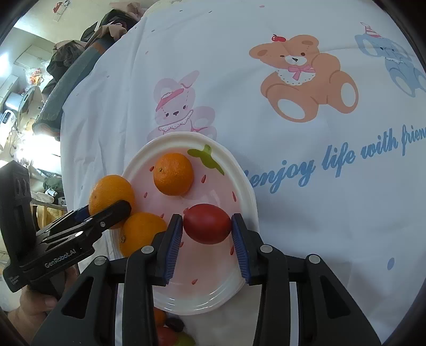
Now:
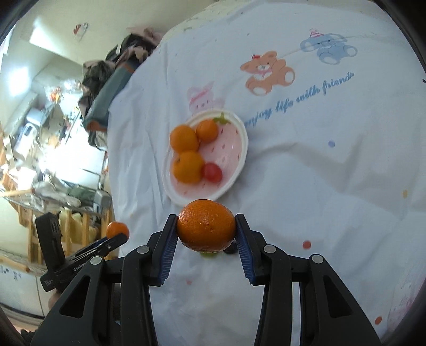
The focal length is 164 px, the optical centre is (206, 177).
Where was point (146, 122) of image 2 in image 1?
[102, 127]
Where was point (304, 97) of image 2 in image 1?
[374, 149]
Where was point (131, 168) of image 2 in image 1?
[83, 195]
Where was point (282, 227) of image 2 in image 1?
out of view
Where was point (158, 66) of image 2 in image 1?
[129, 46]
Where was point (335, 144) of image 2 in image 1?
[394, 262]
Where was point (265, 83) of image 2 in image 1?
[302, 94]
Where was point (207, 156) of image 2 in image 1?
hidden
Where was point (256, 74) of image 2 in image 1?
[283, 70]
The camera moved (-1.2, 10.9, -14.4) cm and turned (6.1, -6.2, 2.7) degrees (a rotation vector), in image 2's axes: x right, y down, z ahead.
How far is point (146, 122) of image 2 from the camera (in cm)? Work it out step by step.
Same point in image 1: (102, 127)
Lens distortion: too large to triangulate
Estimated depth ≈ 48.2 cm
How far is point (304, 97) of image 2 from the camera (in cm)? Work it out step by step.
Same point in image 1: (374, 149)
Lens distortion: too large to triangulate
Estimated depth ≈ 20.9 cm
